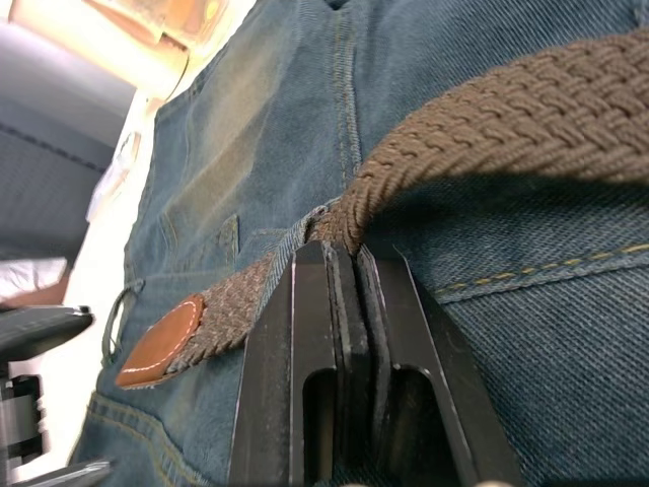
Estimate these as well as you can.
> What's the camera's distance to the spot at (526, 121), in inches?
2.7 inches
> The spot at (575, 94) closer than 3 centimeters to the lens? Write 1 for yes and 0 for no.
0
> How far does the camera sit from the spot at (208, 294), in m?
0.148 meters
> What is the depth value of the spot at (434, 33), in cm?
10.9 centimeters
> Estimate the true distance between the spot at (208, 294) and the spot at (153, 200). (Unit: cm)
25.1 centimeters
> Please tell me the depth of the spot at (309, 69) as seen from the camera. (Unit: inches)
6.7 inches
